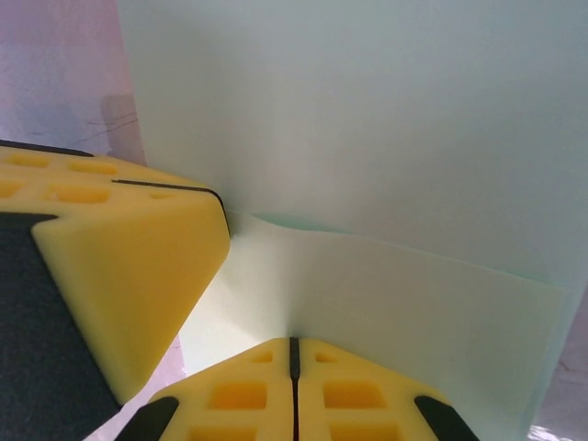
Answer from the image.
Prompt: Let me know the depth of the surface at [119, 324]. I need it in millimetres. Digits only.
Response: 57

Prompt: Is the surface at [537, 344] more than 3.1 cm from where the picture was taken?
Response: yes

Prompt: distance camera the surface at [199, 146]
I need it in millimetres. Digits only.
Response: 83

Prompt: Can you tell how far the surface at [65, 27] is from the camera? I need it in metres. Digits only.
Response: 0.090

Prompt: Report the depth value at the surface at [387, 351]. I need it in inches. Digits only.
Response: 3.2

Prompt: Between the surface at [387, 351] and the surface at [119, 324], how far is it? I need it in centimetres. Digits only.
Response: 5.5

